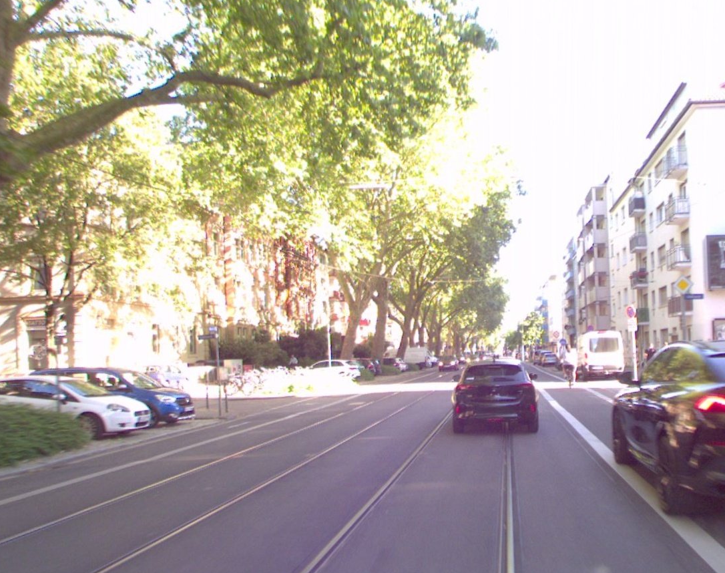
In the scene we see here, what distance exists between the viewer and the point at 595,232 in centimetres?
6107

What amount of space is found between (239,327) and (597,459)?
46654mm

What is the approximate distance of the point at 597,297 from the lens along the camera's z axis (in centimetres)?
6053

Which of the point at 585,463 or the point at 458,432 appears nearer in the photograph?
the point at 585,463

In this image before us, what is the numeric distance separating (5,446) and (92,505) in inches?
223

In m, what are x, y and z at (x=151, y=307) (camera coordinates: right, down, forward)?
(-12.49, 1.49, 42.12)

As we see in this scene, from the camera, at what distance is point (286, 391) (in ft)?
104

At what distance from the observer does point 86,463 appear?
12123mm

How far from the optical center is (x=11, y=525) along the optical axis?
6.76 m

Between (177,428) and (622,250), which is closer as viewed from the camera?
(177,428)

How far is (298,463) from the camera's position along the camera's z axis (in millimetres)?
9738

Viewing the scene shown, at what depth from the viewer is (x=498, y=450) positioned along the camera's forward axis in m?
9.96

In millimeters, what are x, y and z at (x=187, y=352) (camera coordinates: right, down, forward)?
(-11503, 4654, 46117)

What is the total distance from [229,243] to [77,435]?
131 feet

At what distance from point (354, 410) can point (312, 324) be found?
55.5m

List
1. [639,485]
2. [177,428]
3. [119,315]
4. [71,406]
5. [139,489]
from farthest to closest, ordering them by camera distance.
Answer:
[119,315] > [177,428] > [71,406] > [139,489] > [639,485]

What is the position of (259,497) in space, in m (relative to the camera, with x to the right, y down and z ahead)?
(-1.11, 2.36, 7.32)

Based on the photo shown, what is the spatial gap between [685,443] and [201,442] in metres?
10.5

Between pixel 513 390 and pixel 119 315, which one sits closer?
pixel 513 390

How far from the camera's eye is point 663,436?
19.3 feet

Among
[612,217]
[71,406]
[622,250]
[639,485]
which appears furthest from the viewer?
[612,217]

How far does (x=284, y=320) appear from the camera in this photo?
6566 centimetres

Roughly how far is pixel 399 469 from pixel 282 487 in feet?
5.52
